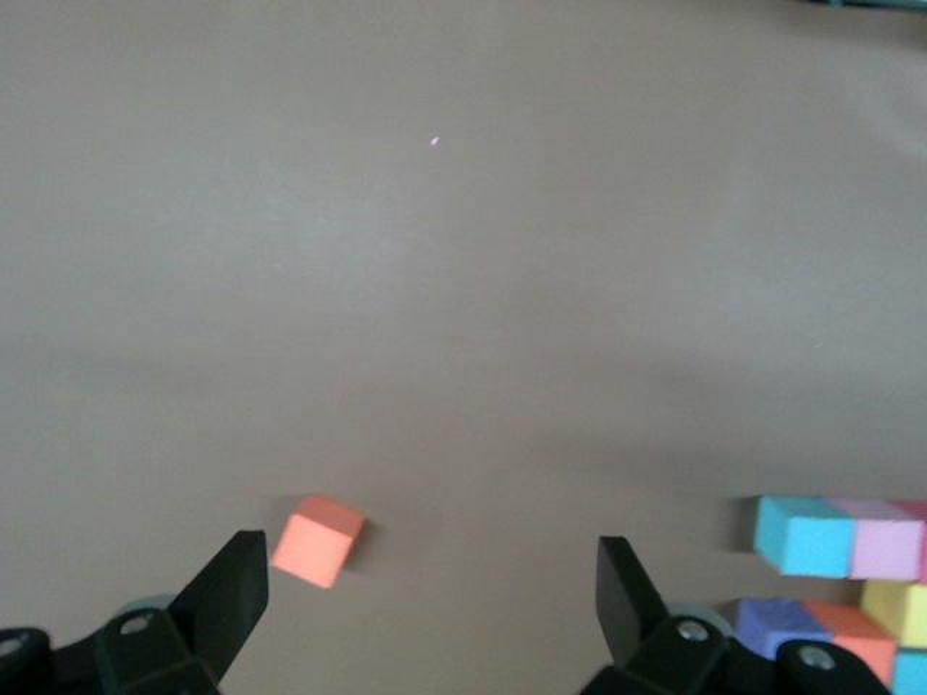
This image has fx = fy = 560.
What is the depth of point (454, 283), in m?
0.58
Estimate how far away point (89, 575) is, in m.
0.63
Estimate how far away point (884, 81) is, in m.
0.54
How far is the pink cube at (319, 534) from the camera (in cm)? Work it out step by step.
Real span ≈ 7.9 cm
Opposite edges: (301, 576), (334, 502)
Span in pixels = √((334 - 301)² + (576 - 502)²) = 81 px
Distance = focal length × real span / span in pixels = 560 × 7.9 / 81 = 54.6 cm
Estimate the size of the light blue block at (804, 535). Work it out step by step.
Real span ≈ 8.3 cm
Opposite edges: (800, 576), (808, 497)
Span in pixels = √((808 - 800)² + (576 - 497)²) = 79 px
